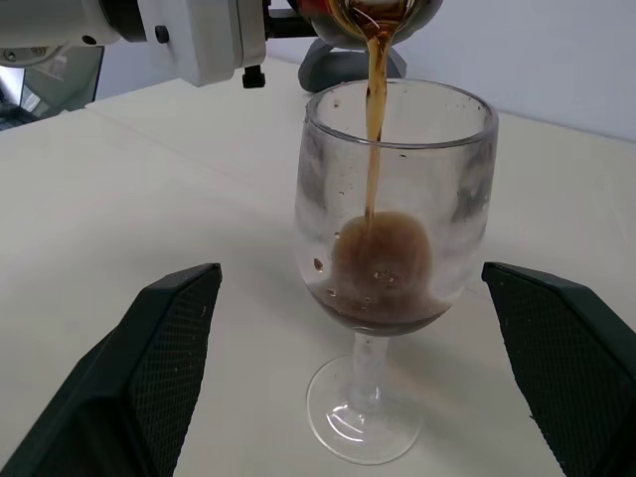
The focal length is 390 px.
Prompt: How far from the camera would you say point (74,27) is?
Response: 0.177 m.

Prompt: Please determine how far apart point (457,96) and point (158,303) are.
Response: 0.129 m.

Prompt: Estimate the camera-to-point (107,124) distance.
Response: 0.523 m.

